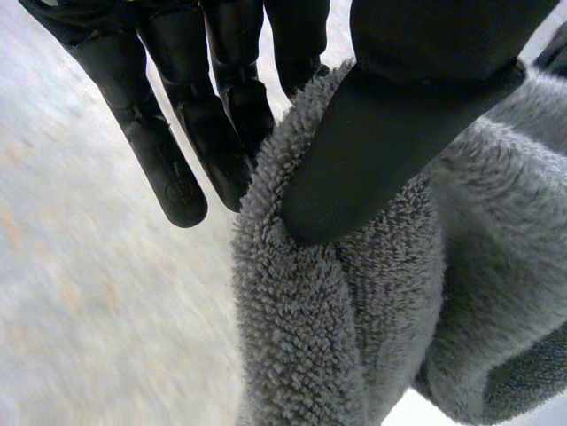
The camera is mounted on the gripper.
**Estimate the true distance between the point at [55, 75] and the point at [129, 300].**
The distance from the point at [55, 75] to the point at [129, 300] is 49.3 cm.

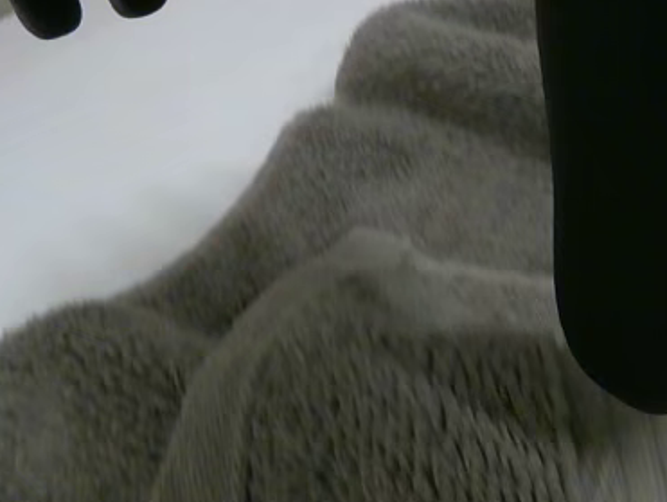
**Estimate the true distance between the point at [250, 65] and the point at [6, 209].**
The distance from the point at [250, 65] to the point at [6, 209] is 18.9 cm.

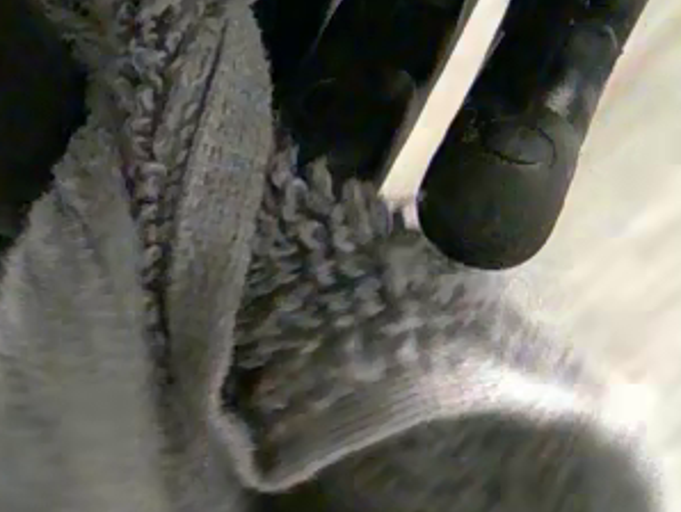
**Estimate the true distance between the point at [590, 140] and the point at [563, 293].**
The distance from the point at [590, 140] to the point at [563, 293] is 10.4 cm.

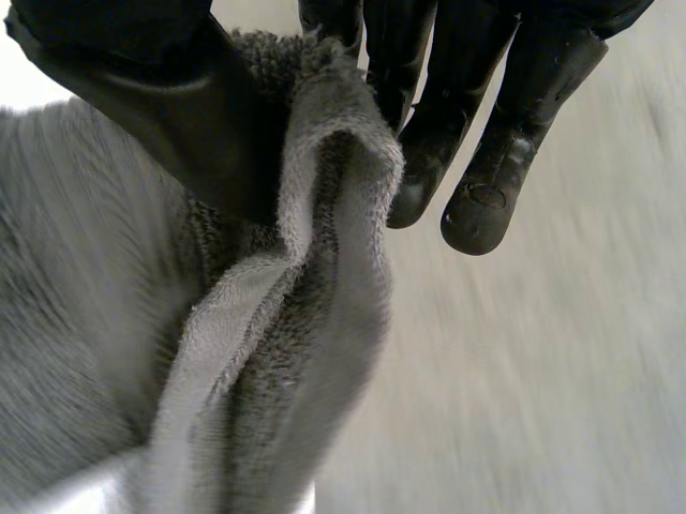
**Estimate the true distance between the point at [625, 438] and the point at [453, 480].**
The distance from the point at [625, 438] to the point at [453, 480] is 23.1 cm.

